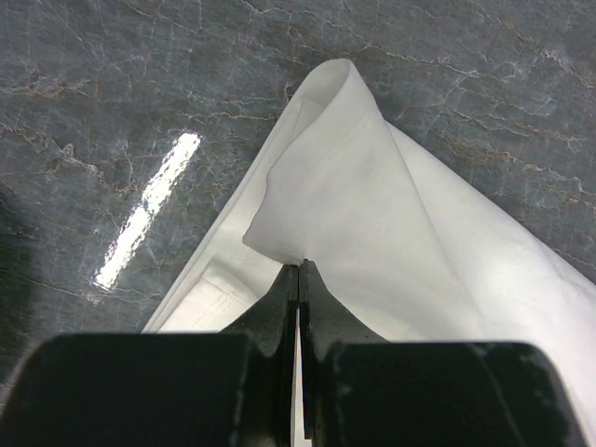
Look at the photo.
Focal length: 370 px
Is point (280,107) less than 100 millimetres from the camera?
no
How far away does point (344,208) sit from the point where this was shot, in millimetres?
Around 195 millimetres.
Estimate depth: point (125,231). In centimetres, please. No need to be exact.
About 19 centimetres.
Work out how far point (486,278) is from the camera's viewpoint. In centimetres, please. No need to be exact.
Depth: 23 centimetres.
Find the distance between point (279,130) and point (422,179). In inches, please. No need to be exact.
That's roughly 3 inches.
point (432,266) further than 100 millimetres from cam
yes
